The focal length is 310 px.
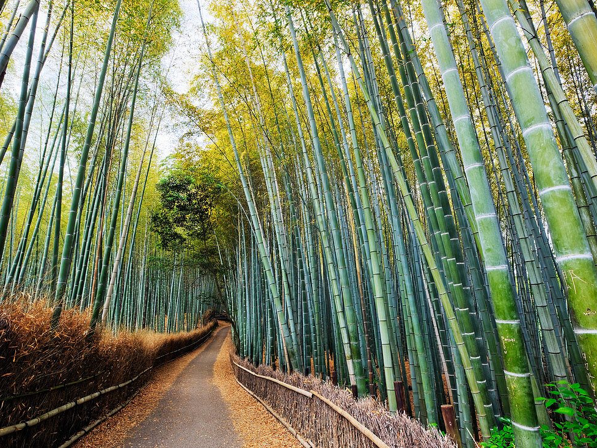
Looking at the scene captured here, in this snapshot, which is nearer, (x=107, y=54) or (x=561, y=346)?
(x=561, y=346)

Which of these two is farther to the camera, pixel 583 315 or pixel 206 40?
pixel 206 40

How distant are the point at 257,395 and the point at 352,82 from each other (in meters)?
5.34

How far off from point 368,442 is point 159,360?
6.82 m

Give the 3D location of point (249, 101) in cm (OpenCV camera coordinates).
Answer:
(-79, -197, 503)

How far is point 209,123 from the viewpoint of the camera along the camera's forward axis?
5.99 metres

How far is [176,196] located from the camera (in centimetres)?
841

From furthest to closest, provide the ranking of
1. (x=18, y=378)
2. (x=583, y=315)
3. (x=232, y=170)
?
(x=232, y=170) → (x=18, y=378) → (x=583, y=315)

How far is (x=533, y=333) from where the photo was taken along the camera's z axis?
2920mm

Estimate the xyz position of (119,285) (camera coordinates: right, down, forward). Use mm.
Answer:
(-3847, 1314, 6653)

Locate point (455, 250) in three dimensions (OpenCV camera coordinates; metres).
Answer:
(0.81, 0.14, 1.64)

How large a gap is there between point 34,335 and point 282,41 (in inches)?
136

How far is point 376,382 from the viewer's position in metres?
3.51

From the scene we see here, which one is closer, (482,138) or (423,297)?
(423,297)

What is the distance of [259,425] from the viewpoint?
3789 mm

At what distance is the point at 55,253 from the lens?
10.3ft

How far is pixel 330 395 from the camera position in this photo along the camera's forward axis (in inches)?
103

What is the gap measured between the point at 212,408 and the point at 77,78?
531 centimetres

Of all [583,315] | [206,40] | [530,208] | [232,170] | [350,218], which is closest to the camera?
[583,315]

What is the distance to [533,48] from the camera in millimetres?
1263

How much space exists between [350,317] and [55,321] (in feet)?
8.19

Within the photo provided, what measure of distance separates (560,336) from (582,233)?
2.22 m

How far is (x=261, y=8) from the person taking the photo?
3416 millimetres
